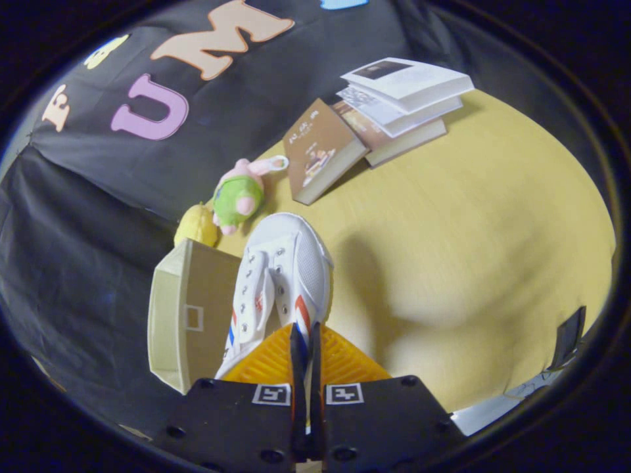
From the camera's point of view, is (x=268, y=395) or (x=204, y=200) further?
(x=204, y=200)

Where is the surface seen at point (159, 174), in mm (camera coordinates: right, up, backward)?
(-648, 309, -695)

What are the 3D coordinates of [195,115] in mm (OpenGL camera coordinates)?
(-405, 484, -544)

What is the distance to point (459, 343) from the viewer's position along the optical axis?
181 mm

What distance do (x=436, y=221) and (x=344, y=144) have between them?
0.617ft

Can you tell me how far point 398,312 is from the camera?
0.793 feet

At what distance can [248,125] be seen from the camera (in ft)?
2.107

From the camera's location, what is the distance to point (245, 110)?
583 millimetres

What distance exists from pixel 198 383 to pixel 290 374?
1.68 inches

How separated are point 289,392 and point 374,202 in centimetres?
31.2

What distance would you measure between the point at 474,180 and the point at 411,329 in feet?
0.809

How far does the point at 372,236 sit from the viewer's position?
1.007 ft

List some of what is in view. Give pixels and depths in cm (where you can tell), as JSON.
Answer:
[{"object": "beige storage box", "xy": [185, 315], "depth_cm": 22.7}, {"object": "yellow table", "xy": [460, 249], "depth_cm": 22.3}, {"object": "white sneaker", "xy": [280, 276]}]

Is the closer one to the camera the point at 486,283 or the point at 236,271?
the point at 486,283

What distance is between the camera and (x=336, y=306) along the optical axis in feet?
0.968

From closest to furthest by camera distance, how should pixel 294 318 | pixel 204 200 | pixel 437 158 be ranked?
pixel 294 318 < pixel 437 158 < pixel 204 200

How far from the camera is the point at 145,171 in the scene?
2.140 feet

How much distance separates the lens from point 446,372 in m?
0.173
